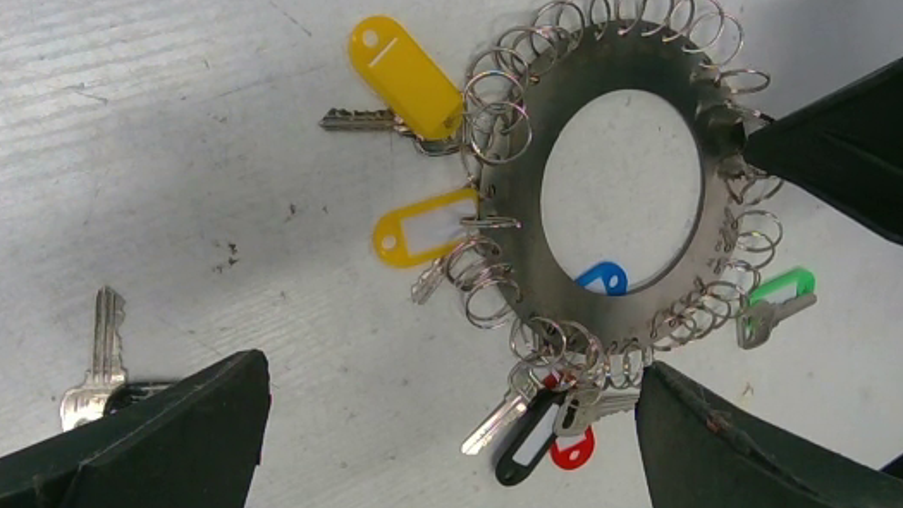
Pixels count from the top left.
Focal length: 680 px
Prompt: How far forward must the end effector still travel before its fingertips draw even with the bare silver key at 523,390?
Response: 2.8 in.

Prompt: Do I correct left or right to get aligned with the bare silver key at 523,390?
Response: Right.

